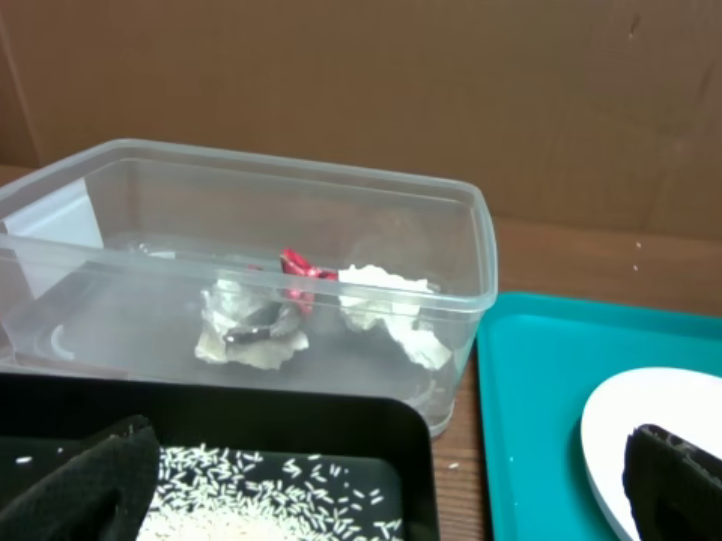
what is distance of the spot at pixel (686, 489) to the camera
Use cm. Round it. About 7 cm.
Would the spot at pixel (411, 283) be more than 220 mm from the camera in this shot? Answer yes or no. Yes.
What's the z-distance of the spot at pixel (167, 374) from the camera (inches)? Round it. About 12 in.
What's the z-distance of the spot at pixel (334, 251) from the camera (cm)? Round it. About 45 cm.
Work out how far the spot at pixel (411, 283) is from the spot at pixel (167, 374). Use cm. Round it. About 21 cm.
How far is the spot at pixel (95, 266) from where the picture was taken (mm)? About 274 mm.
